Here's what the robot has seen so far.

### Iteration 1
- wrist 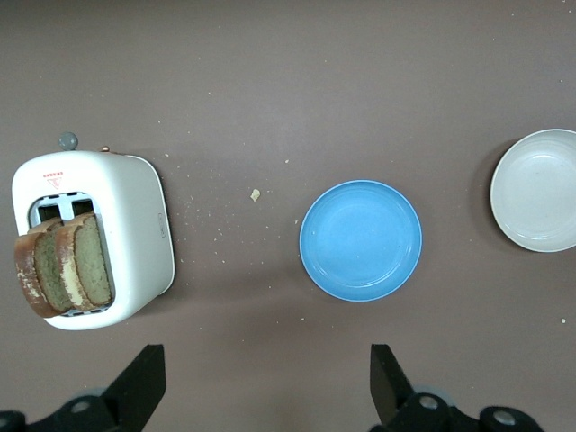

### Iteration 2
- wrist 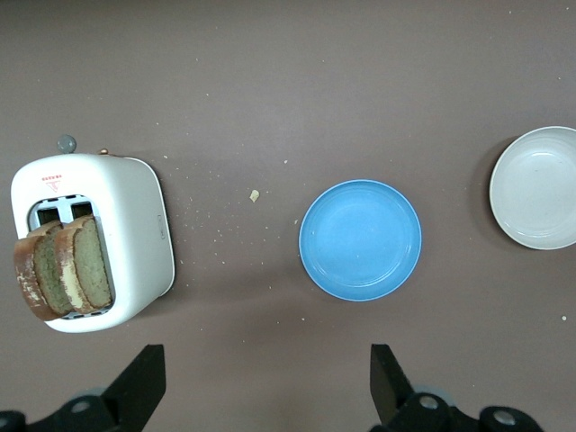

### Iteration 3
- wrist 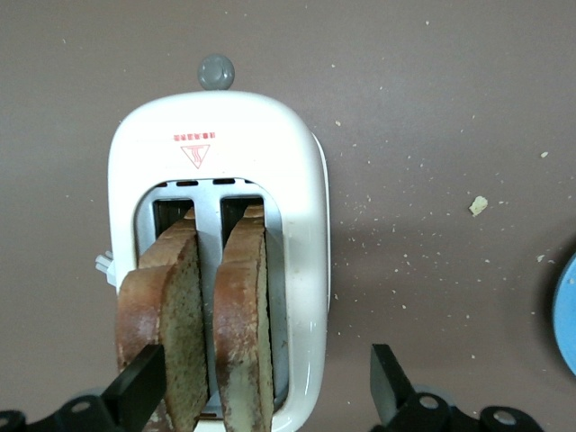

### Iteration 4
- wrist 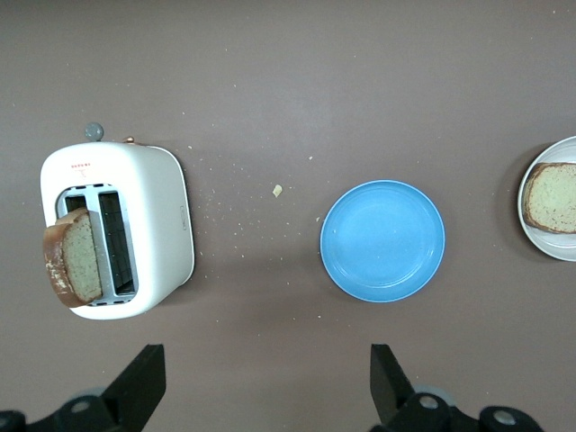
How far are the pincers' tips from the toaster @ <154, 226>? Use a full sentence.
The distance from the fingertips to the toaster @ <154, 226> is 320 mm.
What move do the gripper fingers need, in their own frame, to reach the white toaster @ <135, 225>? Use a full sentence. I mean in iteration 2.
For the jaws to reach the white toaster @ <135, 225>, they need to travel 192 mm to the left, 30 mm up and 291 mm forward.
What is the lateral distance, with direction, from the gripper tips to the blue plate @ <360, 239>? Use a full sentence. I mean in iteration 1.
To be in line with the blue plate @ <360, 239>, the fingertips should slide 125 mm to the right.
